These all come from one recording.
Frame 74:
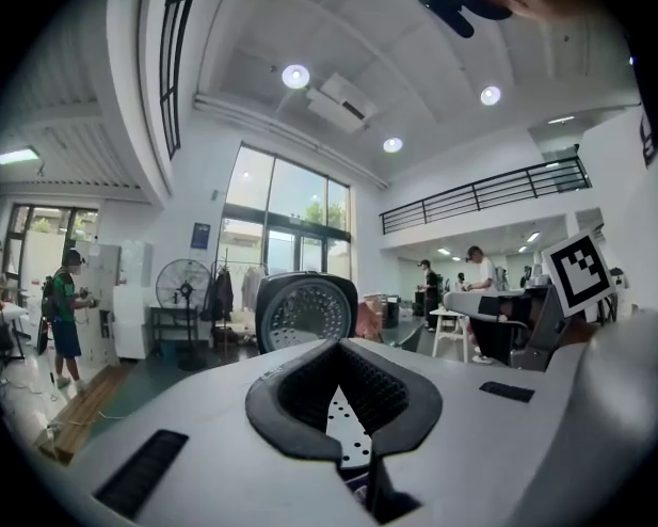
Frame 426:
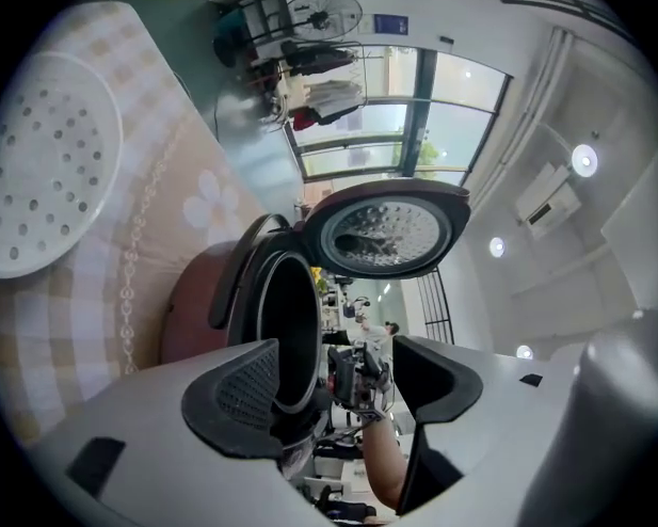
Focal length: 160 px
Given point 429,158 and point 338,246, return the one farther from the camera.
The farther one is point 429,158.
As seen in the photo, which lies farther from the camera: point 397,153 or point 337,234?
Point 397,153, I'd say.
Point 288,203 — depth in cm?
I'd estimate 273 centimeters.
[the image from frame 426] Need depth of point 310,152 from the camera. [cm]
Somewhere near 298 centimeters.
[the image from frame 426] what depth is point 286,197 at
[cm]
Its depth is about 264 centimeters.
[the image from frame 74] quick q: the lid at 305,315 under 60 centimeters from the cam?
yes
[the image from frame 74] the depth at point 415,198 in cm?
Somewhere near 448 centimeters.
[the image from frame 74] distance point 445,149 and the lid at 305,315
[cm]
Around 605 centimeters, point to point.
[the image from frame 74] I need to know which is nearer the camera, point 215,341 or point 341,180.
Going with point 215,341.
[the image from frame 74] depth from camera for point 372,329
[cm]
277 centimeters.
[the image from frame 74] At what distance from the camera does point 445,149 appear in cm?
Somewhere near 365 centimeters.
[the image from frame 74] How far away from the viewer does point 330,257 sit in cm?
Close to 444 centimeters.
